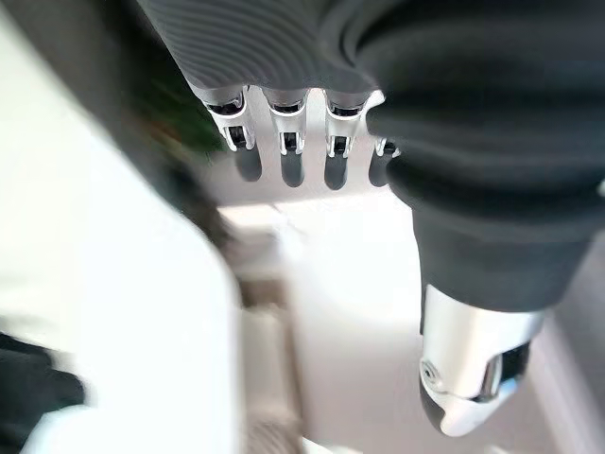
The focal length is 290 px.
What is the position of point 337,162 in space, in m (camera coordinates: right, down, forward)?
(0.014, -0.043, 0.153)

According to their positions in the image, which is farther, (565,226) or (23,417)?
(23,417)

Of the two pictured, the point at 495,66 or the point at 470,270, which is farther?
the point at 470,270

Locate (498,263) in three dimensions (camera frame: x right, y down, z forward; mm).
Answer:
(42, 4, 65)

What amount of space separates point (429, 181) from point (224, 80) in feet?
0.204

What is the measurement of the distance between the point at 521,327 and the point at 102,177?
84.4 cm

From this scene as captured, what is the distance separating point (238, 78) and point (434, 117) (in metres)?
0.056

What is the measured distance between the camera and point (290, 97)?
116 millimetres

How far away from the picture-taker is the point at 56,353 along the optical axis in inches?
18.27

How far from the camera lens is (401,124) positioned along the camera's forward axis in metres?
0.057

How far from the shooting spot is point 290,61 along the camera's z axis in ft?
0.222

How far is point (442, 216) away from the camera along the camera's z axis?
6.1cm

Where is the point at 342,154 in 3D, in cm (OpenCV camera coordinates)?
(1.6, -4.4, 14.5)

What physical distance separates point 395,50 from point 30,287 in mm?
597

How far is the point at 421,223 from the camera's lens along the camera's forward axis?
0.071 metres

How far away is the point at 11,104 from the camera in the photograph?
466 mm

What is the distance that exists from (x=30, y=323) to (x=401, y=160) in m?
0.585

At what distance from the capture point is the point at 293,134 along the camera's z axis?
0.155 m

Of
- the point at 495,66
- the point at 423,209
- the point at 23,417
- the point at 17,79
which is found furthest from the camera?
the point at 17,79

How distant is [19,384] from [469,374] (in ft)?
1.581

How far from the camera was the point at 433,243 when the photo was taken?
0.074 m

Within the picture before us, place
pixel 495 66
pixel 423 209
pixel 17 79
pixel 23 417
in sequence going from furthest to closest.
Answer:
1. pixel 17 79
2. pixel 23 417
3. pixel 423 209
4. pixel 495 66

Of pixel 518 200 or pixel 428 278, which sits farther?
pixel 428 278
